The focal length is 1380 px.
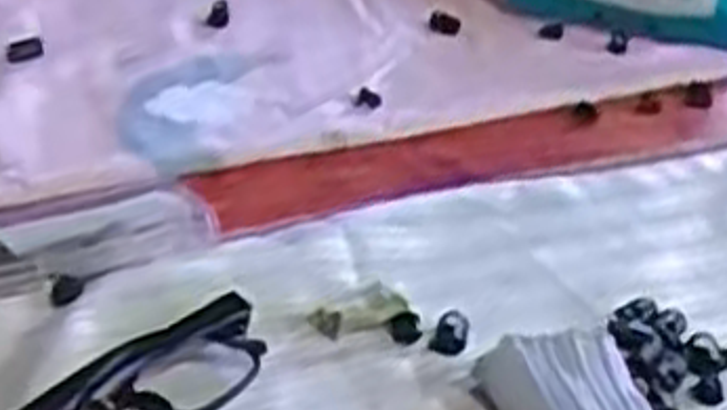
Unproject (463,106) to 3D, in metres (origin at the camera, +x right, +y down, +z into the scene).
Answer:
(0.063, -0.063, 0.885)

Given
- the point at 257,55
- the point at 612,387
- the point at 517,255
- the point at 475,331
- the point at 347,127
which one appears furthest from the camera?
the point at 257,55

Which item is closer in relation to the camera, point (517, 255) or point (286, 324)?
point (286, 324)

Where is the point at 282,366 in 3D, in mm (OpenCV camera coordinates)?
(-35, 70, 593)

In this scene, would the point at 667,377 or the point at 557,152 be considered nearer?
the point at 667,377

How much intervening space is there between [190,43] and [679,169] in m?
0.355

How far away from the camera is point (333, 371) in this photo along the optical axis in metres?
0.597

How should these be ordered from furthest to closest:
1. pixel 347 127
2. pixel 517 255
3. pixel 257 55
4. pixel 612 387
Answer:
pixel 257 55
pixel 347 127
pixel 517 255
pixel 612 387

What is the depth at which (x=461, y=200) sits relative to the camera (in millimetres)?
738

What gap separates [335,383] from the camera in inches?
23.06

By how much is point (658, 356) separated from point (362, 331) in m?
0.131

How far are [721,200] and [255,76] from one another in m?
0.315

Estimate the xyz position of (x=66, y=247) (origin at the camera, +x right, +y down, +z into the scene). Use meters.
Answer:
(-0.135, 0.019, 0.617)

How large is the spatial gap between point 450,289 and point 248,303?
0.428 ft

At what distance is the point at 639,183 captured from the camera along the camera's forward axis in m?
0.772

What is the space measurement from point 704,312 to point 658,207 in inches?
4.05

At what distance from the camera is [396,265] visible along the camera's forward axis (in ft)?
2.235

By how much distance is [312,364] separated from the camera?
0.596 m

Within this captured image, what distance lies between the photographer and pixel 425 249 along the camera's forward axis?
2.277ft

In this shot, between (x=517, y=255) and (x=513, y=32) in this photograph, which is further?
(x=513, y=32)

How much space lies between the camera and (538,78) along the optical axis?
2.989 feet

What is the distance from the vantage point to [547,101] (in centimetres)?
90.8

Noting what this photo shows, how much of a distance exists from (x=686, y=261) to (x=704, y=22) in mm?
265
